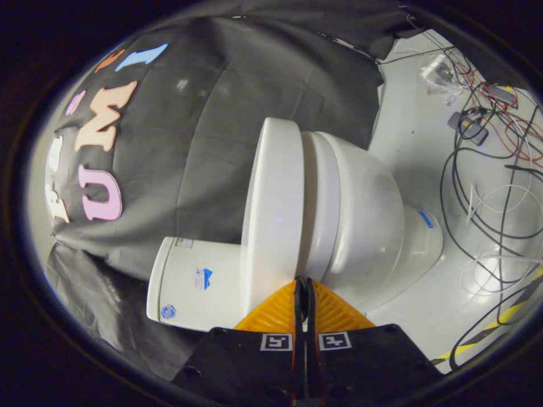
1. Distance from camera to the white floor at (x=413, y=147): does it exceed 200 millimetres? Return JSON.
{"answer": true}
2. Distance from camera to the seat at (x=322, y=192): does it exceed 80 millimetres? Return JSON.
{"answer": true}
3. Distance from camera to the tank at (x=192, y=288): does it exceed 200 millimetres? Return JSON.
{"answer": true}
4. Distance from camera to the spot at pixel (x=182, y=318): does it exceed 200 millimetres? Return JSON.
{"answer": true}
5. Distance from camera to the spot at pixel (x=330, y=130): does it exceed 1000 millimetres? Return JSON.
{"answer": false}
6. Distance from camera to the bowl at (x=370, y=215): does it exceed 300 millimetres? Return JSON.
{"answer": false}
